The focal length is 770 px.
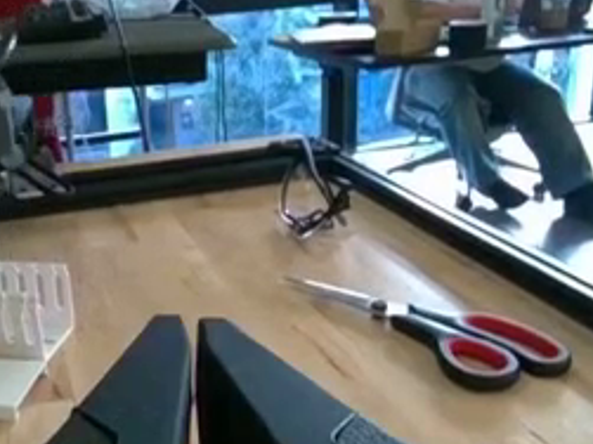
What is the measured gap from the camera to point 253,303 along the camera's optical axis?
1.776 feet

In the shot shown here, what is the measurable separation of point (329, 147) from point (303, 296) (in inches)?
11.72

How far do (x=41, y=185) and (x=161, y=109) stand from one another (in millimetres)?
2580

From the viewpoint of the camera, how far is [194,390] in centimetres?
9.0

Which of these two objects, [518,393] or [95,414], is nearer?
[95,414]

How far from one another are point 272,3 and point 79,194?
3.02m

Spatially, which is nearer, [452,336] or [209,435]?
[209,435]

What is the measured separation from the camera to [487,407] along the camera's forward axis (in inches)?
17.13

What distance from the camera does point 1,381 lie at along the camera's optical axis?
438 millimetres

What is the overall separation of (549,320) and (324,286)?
0.461 ft

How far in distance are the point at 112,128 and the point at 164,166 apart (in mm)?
2186

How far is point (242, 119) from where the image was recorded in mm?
3525

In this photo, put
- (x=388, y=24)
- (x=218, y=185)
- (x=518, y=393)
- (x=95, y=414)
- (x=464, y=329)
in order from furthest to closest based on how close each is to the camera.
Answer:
(x=388, y=24)
(x=218, y=185)
(x=464, y=329)
(x=518, y=393)
(x=95, y=414)

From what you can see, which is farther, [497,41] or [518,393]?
[497,41]

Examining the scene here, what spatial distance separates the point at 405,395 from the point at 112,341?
7.13 inches

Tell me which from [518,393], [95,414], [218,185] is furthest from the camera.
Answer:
[218,185]

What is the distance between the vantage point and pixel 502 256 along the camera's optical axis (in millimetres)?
591

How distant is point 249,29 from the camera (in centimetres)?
350.7

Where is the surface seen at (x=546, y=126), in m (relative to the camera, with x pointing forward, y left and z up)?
(2.975, -0.858, 0.339)

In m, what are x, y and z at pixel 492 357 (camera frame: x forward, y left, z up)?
(0.473, -0.108, -0.077)

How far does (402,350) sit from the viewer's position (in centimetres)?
48.9

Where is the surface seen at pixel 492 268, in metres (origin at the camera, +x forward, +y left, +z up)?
(0.599, -0.136, -0.033)

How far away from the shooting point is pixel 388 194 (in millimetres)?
722
